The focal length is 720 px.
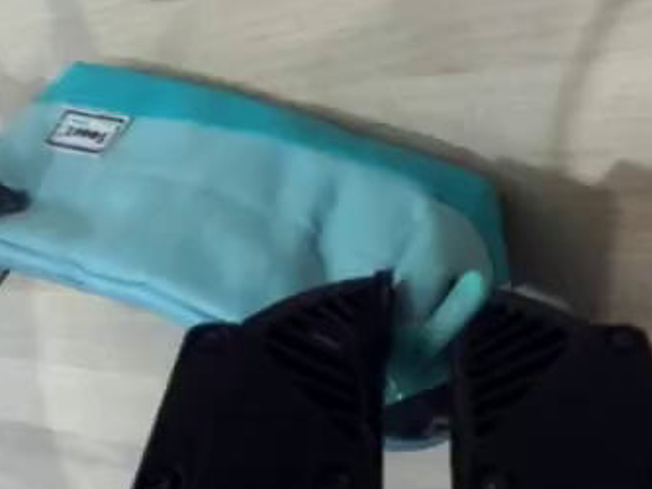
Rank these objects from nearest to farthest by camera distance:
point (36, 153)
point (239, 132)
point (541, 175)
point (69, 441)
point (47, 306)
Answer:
point (541, 175), point (239, 132), point (36, 153), point (47, 306), point (69, 441)

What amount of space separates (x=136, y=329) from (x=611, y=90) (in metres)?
0.270

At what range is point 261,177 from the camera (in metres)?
0.251

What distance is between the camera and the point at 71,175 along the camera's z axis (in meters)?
0.284

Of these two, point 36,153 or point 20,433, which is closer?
point 36,153

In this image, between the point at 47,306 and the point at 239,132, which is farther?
the point at 47,306

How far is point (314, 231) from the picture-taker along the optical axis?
0.224m

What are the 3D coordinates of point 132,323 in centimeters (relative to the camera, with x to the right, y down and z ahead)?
(-10.0, 4.1, 38.9)

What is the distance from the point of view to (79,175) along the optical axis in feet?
0.925

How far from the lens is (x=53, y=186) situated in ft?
0.929

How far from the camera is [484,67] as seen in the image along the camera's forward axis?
0.238 metres

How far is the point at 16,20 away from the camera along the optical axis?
362 mm

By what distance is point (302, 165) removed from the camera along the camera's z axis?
0.823 feet

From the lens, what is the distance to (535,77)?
0.229m

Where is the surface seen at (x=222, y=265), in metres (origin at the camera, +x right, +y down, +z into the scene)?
(-0.031, 0.006, 0.223)

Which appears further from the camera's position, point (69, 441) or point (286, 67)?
point (69, 441)

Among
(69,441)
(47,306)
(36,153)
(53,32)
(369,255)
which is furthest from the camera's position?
(69,441)

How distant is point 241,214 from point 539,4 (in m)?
0.117

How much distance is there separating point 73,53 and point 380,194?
7.66 inches

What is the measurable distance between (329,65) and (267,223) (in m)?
0.075

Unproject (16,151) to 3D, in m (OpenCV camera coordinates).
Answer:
(-0.123, -0.038, 0.305)

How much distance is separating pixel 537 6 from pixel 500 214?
0.226 feet

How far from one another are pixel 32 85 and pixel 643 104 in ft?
0.955
